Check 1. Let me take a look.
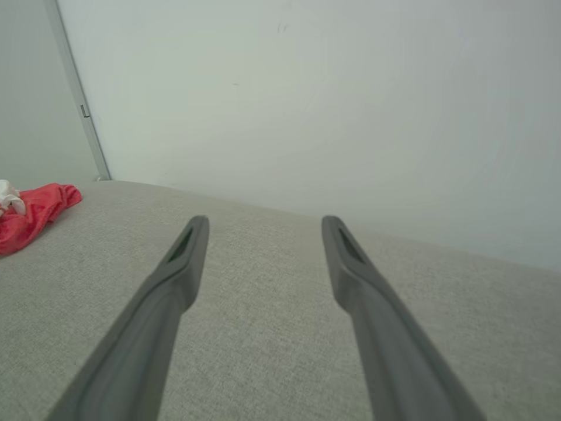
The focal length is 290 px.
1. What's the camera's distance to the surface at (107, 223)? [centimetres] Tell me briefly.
Close to 37.1 cm.
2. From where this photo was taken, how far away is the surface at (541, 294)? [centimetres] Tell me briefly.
Around 25.5 cm.
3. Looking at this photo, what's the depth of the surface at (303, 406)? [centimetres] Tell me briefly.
Its depth is about 16.7 cm.
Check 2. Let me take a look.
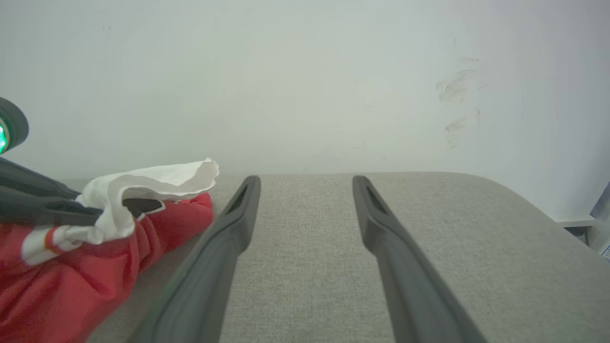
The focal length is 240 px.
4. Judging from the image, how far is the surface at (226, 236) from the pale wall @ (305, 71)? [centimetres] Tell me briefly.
~46.8 cm
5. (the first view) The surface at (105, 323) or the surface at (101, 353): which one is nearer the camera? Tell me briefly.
The closer one is the surface at (101, 353).
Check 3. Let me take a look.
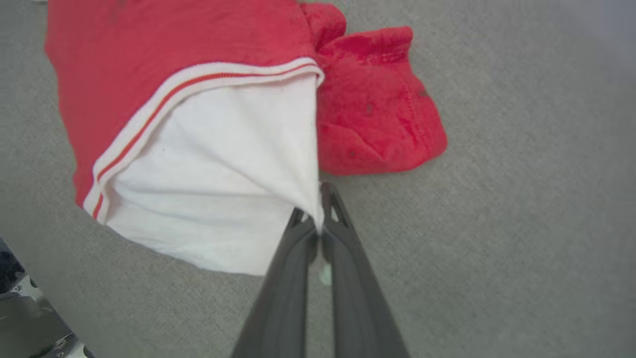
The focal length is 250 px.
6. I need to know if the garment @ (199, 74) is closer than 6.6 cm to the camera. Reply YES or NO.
NO.
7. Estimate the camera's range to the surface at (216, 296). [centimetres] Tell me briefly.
15.7 cm.
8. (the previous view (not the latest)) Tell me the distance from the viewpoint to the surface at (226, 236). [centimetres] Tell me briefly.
Somewhere near 7.7 cm.
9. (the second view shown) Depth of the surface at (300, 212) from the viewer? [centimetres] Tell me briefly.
About 28.7 cm.
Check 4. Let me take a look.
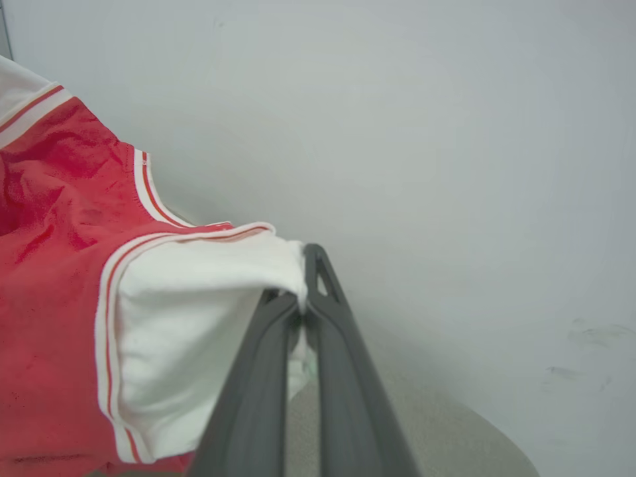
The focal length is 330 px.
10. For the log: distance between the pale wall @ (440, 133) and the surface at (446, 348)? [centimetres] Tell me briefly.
Roughly 37.6 cm in a straight line.
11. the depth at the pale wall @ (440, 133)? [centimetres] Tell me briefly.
Approximately 43.6 cm.
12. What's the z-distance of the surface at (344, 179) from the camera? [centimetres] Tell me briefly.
The camera is 52.3 cm from the surface at (344, 179).
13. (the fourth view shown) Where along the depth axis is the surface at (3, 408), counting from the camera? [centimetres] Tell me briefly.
Its depth is about 16.1 cm.
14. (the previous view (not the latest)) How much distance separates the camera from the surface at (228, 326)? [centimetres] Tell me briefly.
Maybe 15.6 cm.
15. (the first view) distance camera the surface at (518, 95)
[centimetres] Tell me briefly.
Approximately 38.4 cm.
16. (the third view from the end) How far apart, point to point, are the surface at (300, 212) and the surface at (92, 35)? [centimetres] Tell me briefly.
It comes to 57.6 cm.
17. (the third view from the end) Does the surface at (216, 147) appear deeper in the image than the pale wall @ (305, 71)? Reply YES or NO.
YES.
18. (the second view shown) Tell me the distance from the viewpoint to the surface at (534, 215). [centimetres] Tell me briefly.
I'd say 28.5 cm.
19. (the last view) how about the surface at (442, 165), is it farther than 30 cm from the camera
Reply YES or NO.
YES.
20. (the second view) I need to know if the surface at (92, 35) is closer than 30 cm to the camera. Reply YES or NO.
NO.
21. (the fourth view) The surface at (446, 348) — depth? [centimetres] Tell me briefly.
About 59.1 cm from the camera.
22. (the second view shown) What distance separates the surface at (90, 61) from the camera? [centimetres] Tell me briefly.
The surface at (90, 61) sits about 48.4 cm away.
